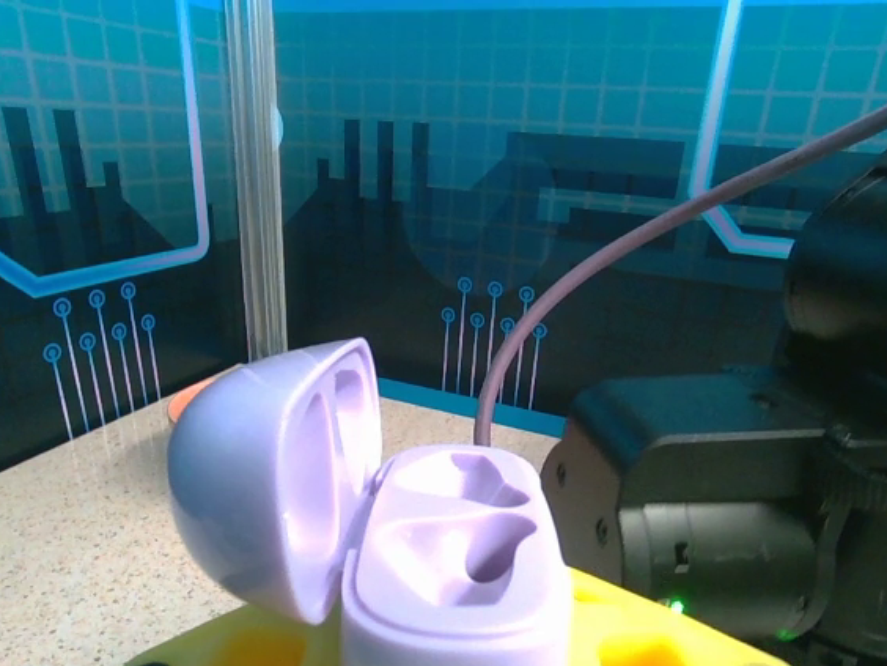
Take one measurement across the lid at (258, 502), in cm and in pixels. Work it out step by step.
Real size ≈ 2.7 cm
Edge pixels: (230, 589), (309, 348)
Size in pixels = √((309 - 230)² + (589 - 348)²) = 254 px
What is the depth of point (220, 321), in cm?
76.2
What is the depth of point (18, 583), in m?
0.407
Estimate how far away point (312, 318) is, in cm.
80.9
